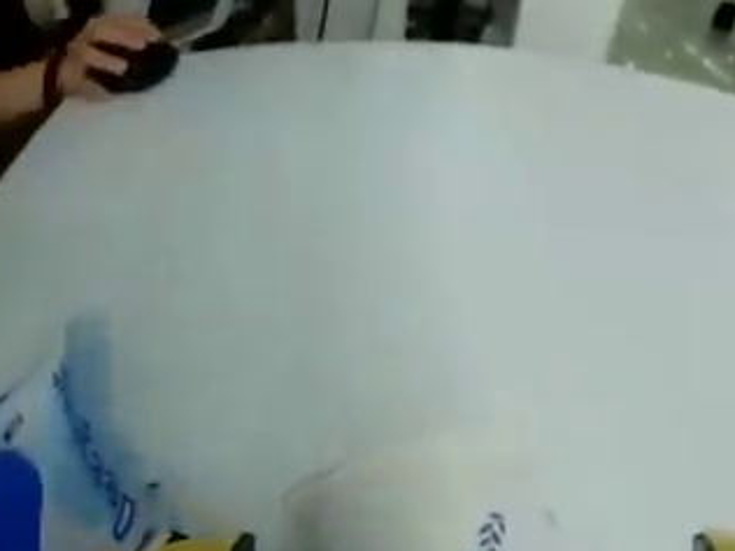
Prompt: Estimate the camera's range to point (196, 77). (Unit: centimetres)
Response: roughly 37.0 centimetres

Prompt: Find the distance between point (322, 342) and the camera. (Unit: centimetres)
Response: roughly 19.5 centimetres

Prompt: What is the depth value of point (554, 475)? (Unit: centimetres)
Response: roughly 15.3 centimetres

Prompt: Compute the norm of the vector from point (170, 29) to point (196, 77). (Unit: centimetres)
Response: roughly 111.1 centimetres

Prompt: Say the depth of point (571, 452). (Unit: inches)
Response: roughly 6.2 inches

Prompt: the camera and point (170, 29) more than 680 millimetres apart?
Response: yes

